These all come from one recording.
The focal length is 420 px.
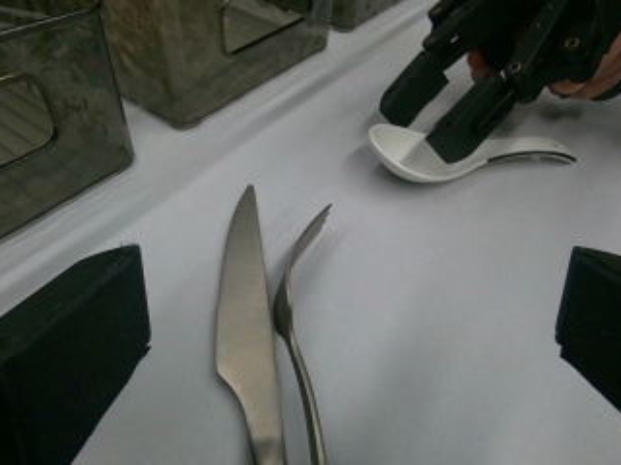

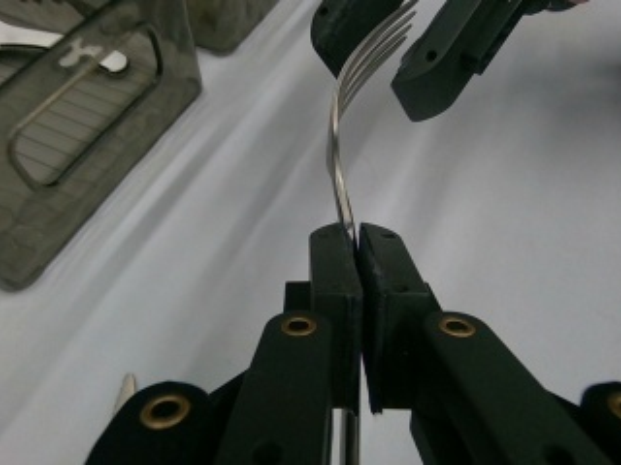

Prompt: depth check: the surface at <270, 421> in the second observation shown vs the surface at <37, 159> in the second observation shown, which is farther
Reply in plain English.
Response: That's the surface at <37, 159> in the second observation shown.

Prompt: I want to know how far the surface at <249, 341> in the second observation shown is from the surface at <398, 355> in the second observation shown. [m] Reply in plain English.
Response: Best guess: 0.108 m.

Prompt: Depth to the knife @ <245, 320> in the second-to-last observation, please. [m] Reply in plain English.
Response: It's about 0.162 m away.

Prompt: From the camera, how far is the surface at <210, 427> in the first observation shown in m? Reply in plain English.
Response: 0.137 m from the camera.

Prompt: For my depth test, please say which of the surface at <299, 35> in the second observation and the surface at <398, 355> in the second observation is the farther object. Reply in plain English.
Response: The surface at <299, 35> in the second observation is further away.

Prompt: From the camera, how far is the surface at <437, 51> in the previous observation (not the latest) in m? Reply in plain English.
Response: 0.231 m.

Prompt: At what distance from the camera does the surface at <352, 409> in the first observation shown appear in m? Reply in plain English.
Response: It's 0.145 m away.

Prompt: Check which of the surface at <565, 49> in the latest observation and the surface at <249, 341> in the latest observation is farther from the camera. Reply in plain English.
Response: Looks like the surface at <565, 49> in the latest observation.

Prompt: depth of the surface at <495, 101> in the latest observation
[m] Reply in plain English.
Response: 0.258 m.

